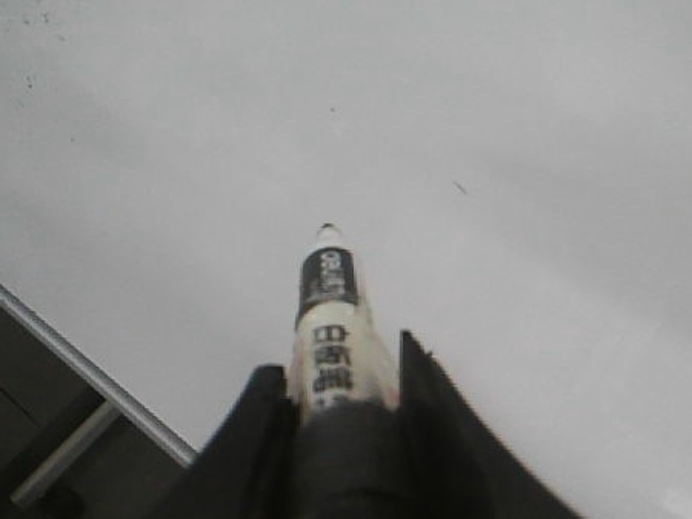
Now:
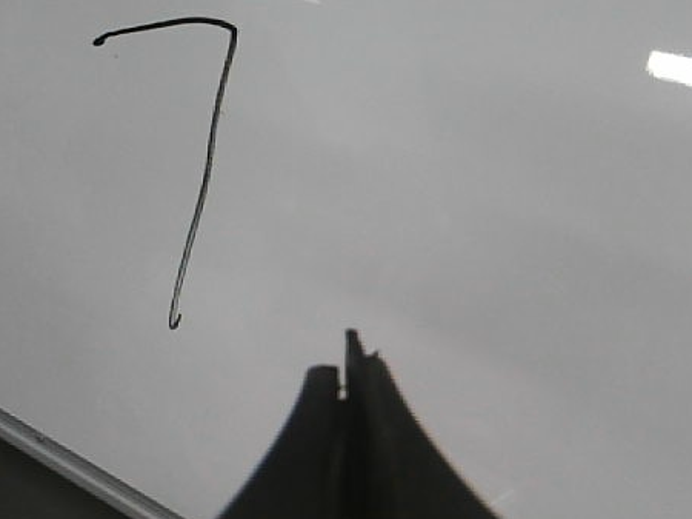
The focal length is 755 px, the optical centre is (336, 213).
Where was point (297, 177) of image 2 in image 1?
[566, 290]
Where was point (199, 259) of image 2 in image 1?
hidden
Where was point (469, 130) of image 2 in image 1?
out of view
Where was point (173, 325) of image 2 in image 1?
hidden
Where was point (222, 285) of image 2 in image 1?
hidden
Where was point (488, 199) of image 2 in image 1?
out of view
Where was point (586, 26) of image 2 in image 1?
out of view
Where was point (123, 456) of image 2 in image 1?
out of view
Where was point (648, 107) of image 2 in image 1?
out of view
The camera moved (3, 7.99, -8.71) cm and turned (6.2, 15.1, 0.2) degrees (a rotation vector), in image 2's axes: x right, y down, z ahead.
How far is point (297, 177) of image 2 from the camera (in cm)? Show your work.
In image 1: (566, 290)
Lens distortion: small
With the camera's turn undone = (566, 290) rotated by (-6.2, -15.1, -0.2) degrees = (363, 369)
Parallax in y = 369 − 177 = 192 px
Pixels from centre = 369 − 213 = 156 px
Depth = (focal length × move down − pixels from centre × move ahead) ÷ parallax = (755 × 7.99 − 156 × (-8.71)) ÷ 192 = (6032.45 − (-1358.76)) ÷ 192 = 7391.21 ÷ 192 = 38.5 cm
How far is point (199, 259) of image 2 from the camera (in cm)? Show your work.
In image 1: hidden, so can't triangulate
Depth by eye ≈ 42.1 cm
